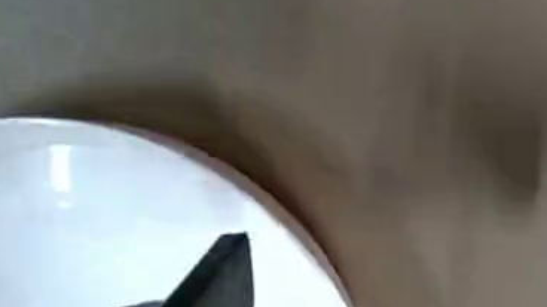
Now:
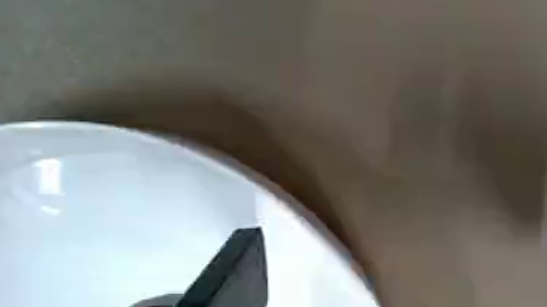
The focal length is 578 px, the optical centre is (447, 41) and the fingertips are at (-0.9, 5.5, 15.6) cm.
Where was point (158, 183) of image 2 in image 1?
[140, 178]
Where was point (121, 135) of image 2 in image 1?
[102, 132]
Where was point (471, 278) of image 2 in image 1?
[454, 271]
